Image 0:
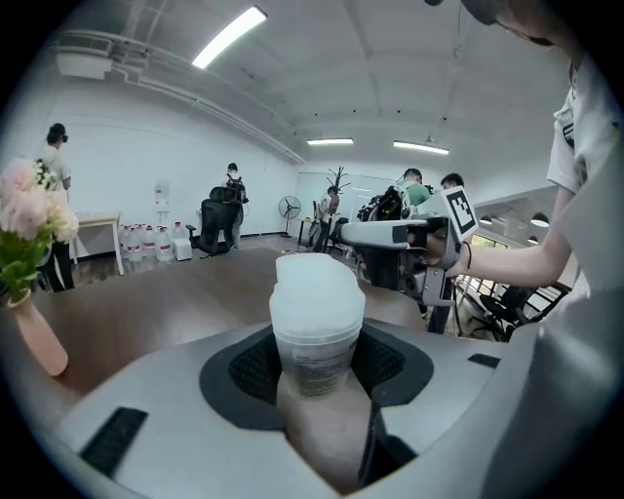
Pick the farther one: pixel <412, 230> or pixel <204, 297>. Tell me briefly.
That would be pixel <204, 297>.
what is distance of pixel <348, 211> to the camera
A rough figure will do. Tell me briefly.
Looks like 14 feet.
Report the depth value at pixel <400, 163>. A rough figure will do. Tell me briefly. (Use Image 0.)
Maybe 11 feet.
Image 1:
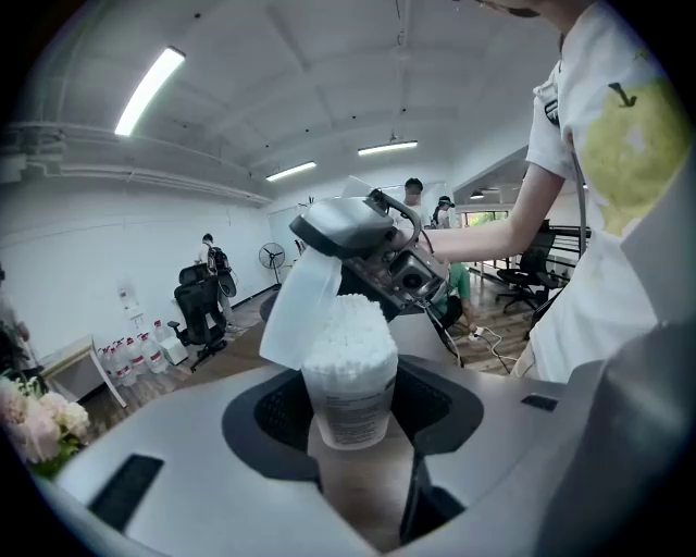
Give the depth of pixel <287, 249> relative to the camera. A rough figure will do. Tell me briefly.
15 feet.
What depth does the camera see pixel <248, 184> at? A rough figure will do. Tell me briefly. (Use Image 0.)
Close to 11 feet.
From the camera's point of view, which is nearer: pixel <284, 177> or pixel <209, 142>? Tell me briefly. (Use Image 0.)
It's pixel <209, 142>.
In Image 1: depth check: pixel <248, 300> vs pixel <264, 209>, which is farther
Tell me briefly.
Probably pixel <264, 209>.
